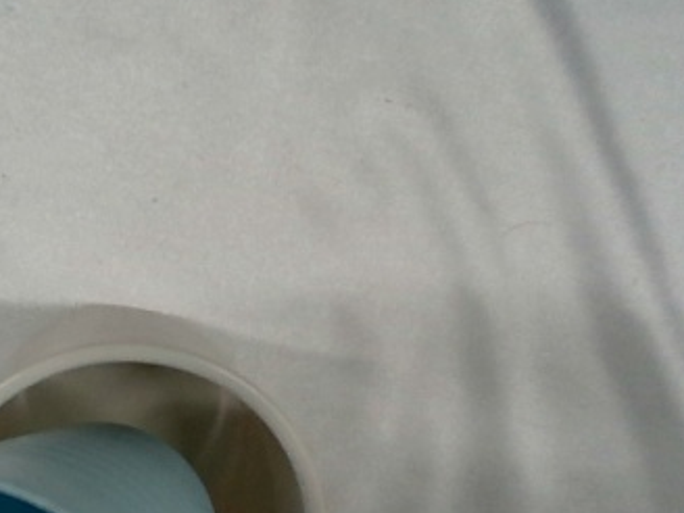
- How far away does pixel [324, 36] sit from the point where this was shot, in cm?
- 26.8 cm
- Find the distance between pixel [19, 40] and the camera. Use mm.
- 241 mm
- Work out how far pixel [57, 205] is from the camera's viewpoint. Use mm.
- 247 mm
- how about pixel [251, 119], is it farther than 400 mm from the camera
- No
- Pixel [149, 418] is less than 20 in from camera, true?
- Yes
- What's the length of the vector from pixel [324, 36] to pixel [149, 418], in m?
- 0.137 m
